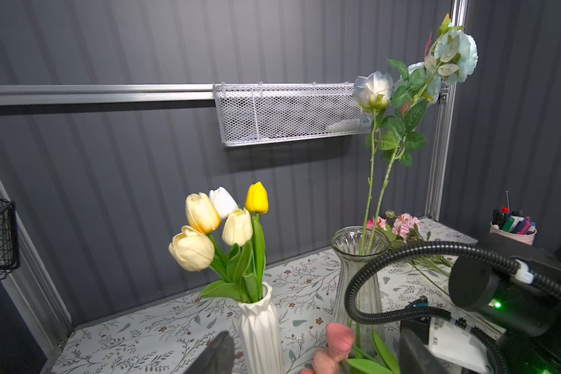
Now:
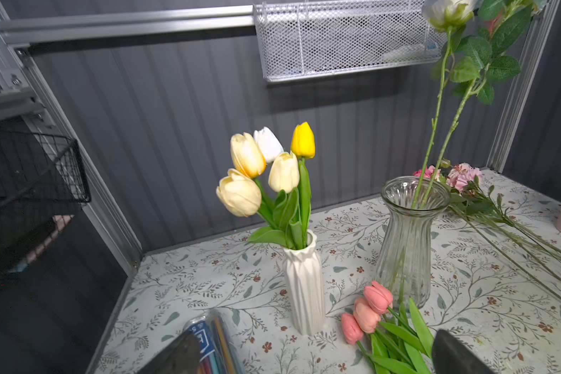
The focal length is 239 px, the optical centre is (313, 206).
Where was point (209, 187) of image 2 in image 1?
[160, 246]
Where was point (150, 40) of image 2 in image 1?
[109, 108]
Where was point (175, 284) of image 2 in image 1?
[111, 361]
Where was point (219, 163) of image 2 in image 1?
[173, 220]
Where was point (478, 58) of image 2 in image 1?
[397, 132]
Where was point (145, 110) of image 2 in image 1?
[96, 171]
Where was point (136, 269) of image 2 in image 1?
[60, 349]
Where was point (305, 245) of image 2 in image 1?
[260, 298]
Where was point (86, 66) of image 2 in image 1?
[34, 128]
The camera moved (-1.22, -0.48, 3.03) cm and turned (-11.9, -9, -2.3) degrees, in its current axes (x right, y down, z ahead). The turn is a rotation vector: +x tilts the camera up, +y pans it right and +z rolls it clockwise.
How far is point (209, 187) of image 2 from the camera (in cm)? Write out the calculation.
Same point in image 1: (160, 246)
Lens distortion: small
Without the rotation = (160, 246) rotated by (11.9, 9, 2.3) degrees = (209, 190)
Shift in y = 190 - 187 = 3 px, too small to triangulate
Depth by eye ~ 61.5 cm
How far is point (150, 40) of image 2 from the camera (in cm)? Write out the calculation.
Same point in image 1: (109, 108)
Lens distortion: small, but non-square pixels can throw off triangulation
Depth by eye ~ 44.9 cm
